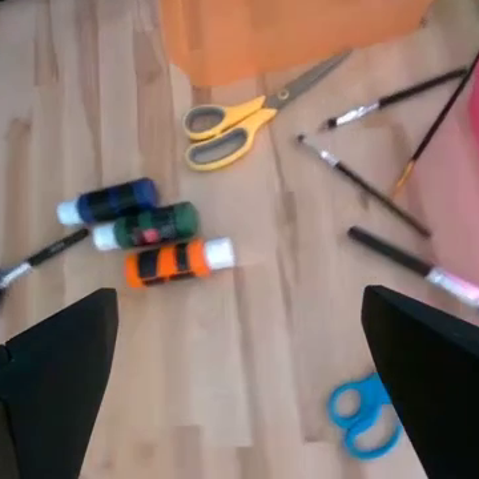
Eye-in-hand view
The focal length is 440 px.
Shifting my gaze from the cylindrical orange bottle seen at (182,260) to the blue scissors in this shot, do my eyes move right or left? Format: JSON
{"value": "right"}
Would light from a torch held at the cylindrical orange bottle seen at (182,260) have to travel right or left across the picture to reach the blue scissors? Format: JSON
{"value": "right"}
